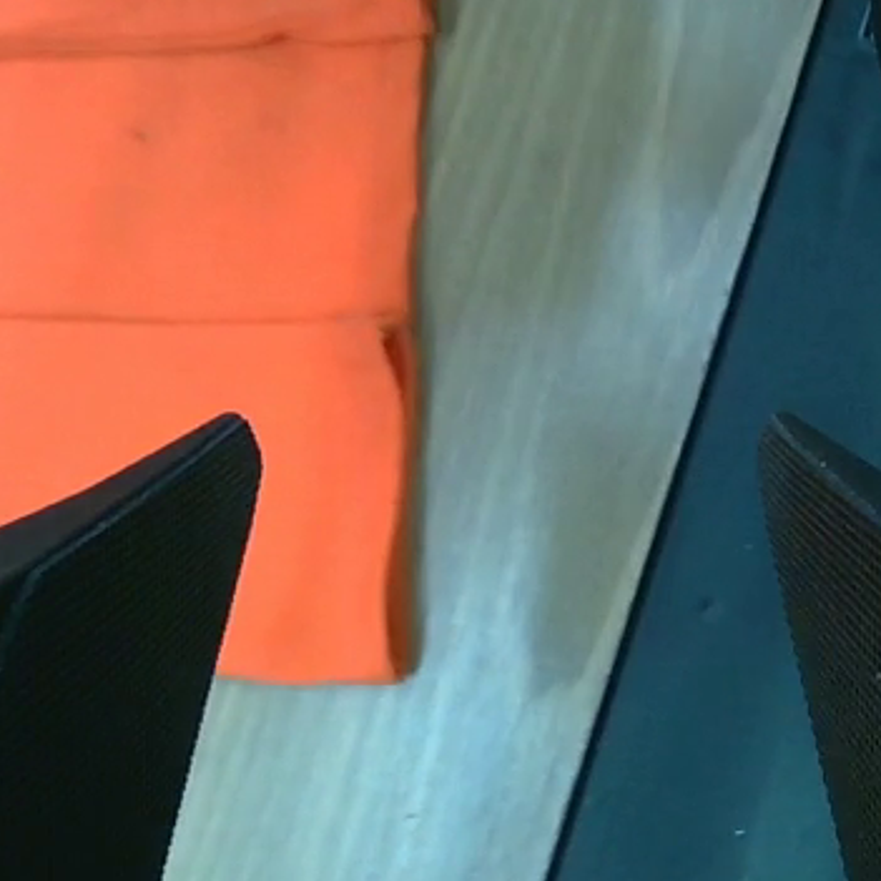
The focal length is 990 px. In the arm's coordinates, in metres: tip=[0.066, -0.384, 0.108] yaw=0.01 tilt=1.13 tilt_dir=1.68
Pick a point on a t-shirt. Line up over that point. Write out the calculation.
T-shirt: pixel (61, 176)
Going straight down, the gripper lands at: (603, 472)
Offset right in the picture ≈ -0.161 m
Offset up in the picture ≈ 0.091 m
Picture right, in the arm's axes = (cos(yaw), sin(yaw)) = (cos(0.01), sin(0.01)) = (1.000, 0.010)
Picture up, in the arm's axes = (-sin(yaw), cos(yaw)) = (-0.010, 1.000)
Move = offset right × picture right + offset up × picture up = -0.161 × (1.000, 0.010) + 0.091 × (-0.010, 1.000) = (-0.162, 0.089) m
New position = tip + move = (0.066, -0.384) + (-0.162, 0.089) = (-0.096, -0.295) m
Length of the move = √((-0.162)² + 0.089²) = 0.185 m
Lined up to begin with (within 0.02 m)? 0.185 ≥ 0.02, so no
